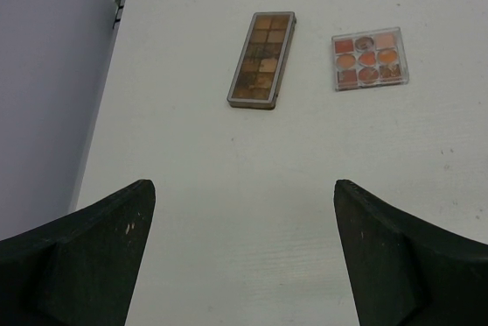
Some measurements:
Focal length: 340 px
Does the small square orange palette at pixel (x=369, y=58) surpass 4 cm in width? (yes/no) Yes
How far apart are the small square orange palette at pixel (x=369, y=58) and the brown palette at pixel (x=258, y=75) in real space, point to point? About 11.6 cm
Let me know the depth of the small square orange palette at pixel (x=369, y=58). About 34.8 cm
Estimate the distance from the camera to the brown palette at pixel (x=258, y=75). About 36.9 cm
